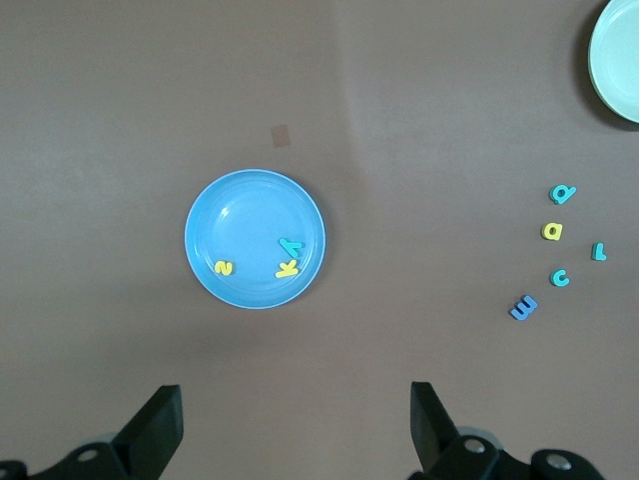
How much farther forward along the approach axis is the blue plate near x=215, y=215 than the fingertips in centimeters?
~40.2cm

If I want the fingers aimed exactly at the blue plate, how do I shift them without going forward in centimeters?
14.6cm to the left, 6.9cm up

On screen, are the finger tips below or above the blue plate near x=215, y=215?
below

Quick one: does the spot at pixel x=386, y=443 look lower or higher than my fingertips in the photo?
lower

